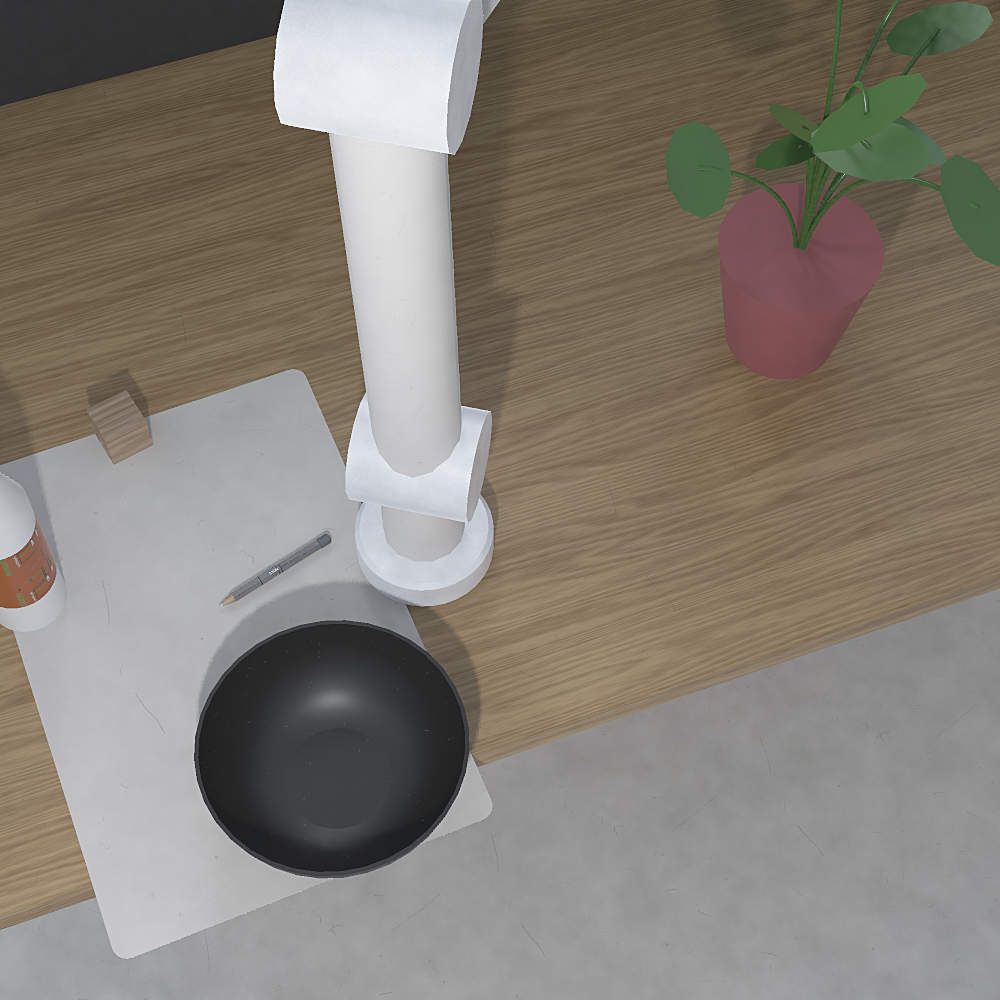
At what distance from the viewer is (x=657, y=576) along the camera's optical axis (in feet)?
4.685

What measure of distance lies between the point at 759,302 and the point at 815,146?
24.1cm

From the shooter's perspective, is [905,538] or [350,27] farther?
[905,538]

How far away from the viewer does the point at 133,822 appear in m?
1.319

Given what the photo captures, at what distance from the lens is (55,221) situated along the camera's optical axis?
1.608 meters

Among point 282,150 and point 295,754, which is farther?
point 282,150

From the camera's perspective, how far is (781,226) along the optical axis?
4.779 ft

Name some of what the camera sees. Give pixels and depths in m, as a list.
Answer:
- pencil (277,569): 1.419 m

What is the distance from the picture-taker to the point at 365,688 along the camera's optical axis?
1.355m

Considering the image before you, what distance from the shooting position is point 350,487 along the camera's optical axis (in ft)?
4.259

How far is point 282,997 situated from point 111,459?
2.750 ft

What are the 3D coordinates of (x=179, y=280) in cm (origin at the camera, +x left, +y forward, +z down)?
(28.2, 157.5, -19.3)

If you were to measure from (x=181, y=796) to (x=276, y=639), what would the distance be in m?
0.138

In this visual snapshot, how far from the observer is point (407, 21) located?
2.922ft

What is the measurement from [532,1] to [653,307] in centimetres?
38.5

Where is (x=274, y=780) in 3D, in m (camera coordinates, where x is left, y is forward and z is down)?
(0.168, 1.331, 0.209)

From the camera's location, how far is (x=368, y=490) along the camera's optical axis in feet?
4.253

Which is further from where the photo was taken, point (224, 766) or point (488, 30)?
point (488, 30)
